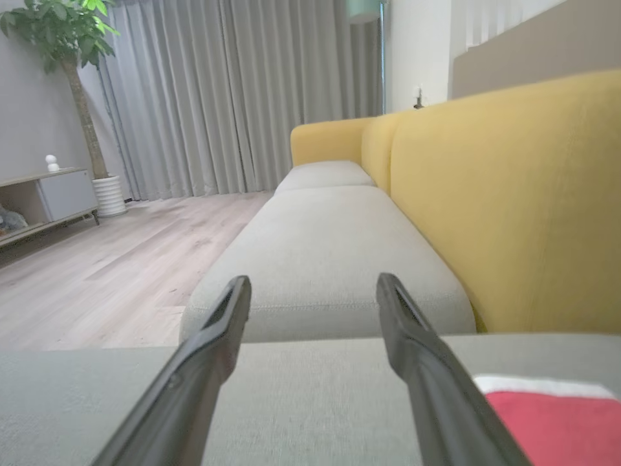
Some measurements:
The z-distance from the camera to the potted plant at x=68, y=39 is 2.66m.
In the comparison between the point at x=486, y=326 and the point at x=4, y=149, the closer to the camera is the point at x=486, y=326.
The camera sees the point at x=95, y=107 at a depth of 3.29m.
